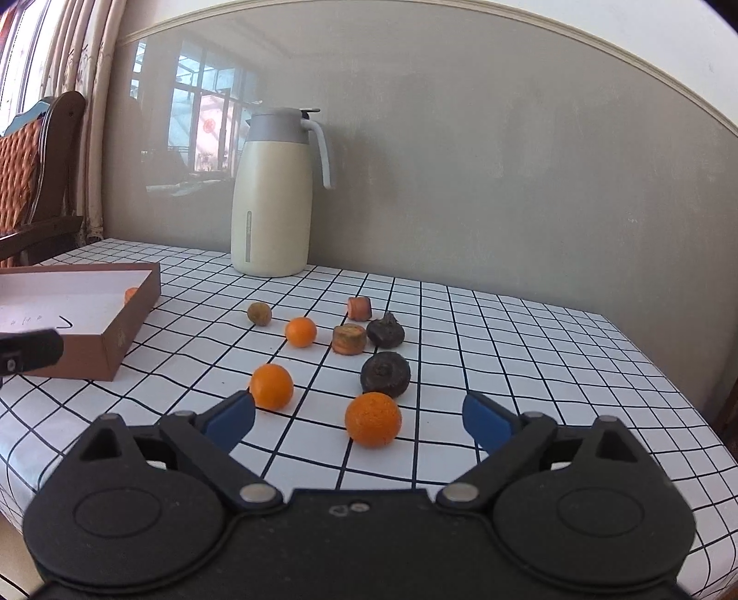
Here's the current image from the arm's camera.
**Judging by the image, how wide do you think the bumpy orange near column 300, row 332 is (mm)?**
About 31 mm.

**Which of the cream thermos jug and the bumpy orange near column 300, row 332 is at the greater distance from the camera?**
The cream thermos jug.

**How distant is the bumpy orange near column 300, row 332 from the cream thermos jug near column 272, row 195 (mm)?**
About 256 mm.

